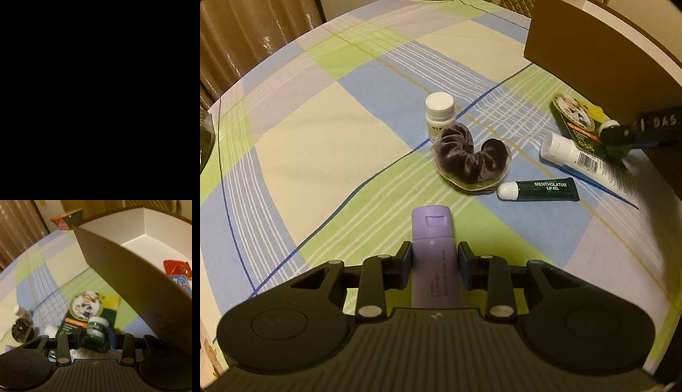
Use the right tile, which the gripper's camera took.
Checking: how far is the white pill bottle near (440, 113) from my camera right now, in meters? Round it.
0.18 meters
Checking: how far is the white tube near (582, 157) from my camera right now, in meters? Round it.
0.18 meters
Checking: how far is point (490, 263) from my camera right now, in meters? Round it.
0.10 meters
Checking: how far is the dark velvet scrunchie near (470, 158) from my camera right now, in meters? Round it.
0.17 meters
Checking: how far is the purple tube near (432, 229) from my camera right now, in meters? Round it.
0.14 meters
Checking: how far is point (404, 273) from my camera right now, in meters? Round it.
0.11 meters
